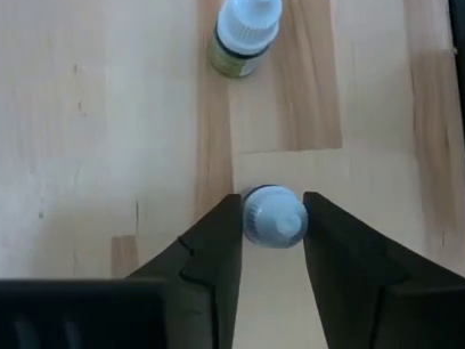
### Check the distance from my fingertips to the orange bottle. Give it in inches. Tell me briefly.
The gap between the jaw tips and the orange bottle is about 0.6 in.

